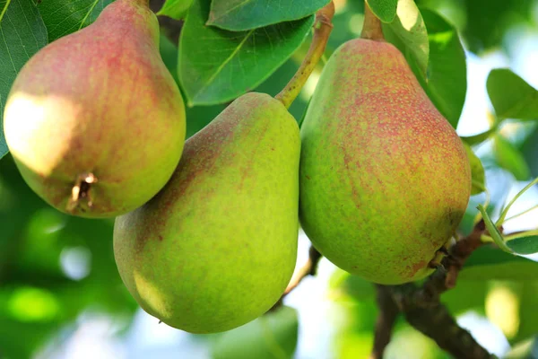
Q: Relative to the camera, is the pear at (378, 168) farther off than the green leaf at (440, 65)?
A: No.
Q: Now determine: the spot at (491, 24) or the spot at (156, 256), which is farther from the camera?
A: Farther: the spot at (491, 24)
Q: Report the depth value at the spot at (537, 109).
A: Roughly 18.9 in.
